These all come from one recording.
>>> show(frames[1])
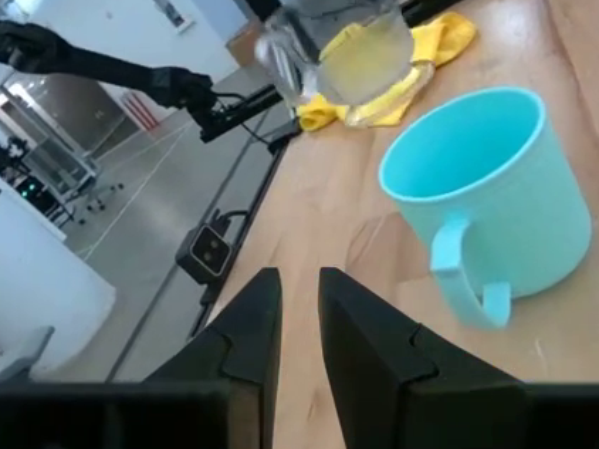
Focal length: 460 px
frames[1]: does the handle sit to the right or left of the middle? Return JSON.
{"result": "right"}
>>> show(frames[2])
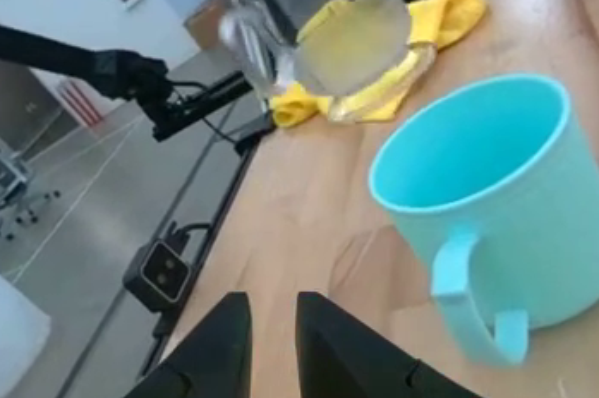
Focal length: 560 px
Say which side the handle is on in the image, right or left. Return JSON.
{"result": "right"}
